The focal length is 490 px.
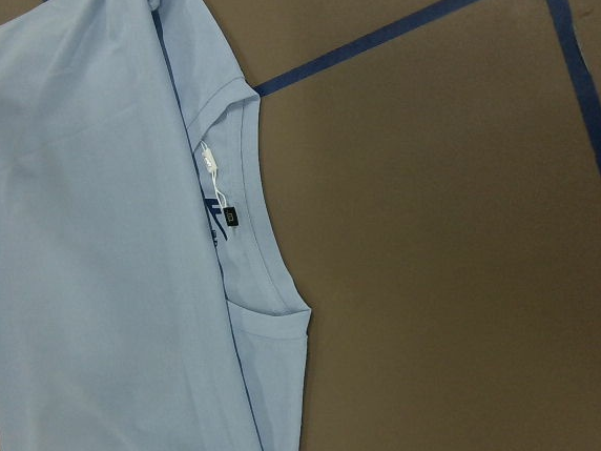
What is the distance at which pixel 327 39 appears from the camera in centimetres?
33.3

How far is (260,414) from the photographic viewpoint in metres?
0.35

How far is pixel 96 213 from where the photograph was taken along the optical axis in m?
0.42

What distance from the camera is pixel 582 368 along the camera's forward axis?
0.26 metres

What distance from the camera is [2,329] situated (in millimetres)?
476

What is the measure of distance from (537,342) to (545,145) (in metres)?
0.11

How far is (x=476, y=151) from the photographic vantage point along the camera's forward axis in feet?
0.94

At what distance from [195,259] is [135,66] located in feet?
0.57

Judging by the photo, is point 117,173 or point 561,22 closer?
point 561,22

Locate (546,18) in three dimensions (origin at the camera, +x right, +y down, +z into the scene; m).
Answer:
(0.139, -0.117, 0.274)

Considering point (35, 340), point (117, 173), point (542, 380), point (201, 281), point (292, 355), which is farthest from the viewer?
point (35, 340)

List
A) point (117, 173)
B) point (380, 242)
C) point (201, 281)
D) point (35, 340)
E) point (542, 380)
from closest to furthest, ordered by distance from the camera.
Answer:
1. point (542, 380)
2. point (380, 242)
3. point (201, 281)
4. point (117, 173)
5. point (35, 340)

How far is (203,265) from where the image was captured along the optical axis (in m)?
0.37

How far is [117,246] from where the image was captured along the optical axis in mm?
411

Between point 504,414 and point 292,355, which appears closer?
point 504,414

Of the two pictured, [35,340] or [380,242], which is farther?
[35,340]

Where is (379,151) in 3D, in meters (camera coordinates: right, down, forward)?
(0.051, -0.047, 0.314)

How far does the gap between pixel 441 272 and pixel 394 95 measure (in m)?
0.12

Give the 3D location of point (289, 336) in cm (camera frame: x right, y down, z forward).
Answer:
(-0.8, 7.8, 33.8)

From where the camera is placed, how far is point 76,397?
16.85 inches

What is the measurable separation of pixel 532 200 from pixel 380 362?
0.13 metres

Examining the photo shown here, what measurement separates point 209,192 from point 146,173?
0.216 ft

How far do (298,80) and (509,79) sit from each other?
5.37 inches
